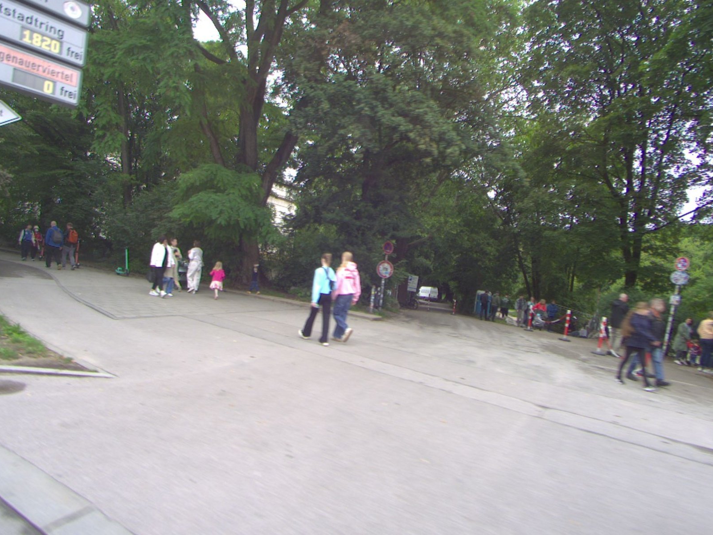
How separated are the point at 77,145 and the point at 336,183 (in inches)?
709

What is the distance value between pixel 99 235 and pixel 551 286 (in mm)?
33776

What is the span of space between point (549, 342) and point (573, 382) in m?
5.61

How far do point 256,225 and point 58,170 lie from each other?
16.4 meters

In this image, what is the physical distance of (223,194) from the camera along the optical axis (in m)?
15.9

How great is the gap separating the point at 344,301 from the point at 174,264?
632cm

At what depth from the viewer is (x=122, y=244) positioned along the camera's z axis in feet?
65.2

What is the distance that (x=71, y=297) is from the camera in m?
10.2

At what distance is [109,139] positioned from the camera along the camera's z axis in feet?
42.8

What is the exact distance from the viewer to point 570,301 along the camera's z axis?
38.5 meters

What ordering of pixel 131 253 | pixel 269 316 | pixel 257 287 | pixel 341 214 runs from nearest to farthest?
pixel 269 316 < pixel 341 214 < pixel 257 287 < pixel 131 253

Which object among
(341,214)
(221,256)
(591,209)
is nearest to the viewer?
(341,214)

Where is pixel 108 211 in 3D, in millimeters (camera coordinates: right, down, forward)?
(-11436, -2467, 20019)

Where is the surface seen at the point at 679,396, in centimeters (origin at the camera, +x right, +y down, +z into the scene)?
(559, 215, 775)

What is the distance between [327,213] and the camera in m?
15.7

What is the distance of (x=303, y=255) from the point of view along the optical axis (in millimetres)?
18424

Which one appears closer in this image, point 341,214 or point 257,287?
point 341,214

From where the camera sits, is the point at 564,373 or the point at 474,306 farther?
the point at 474,306

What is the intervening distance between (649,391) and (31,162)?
89.7 feet

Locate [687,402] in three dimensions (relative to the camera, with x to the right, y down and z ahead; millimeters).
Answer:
(5368, 2115, 7265)

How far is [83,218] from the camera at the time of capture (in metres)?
21.4

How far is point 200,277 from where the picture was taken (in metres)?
14.1

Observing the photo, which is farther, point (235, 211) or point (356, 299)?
point (235, 211)
